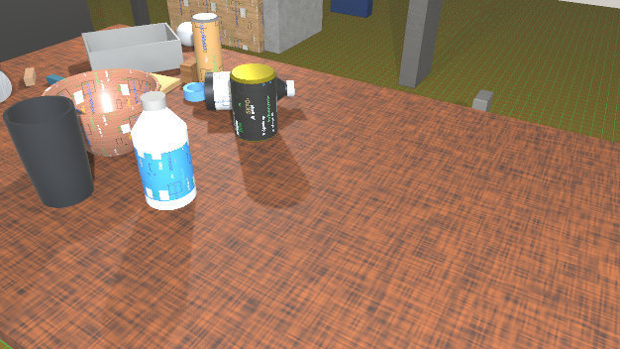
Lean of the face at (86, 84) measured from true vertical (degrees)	13 deg
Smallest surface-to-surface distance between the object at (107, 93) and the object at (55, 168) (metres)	0.013 metres
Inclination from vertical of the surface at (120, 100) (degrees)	27 deg
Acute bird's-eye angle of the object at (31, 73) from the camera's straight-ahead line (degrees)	24 deg
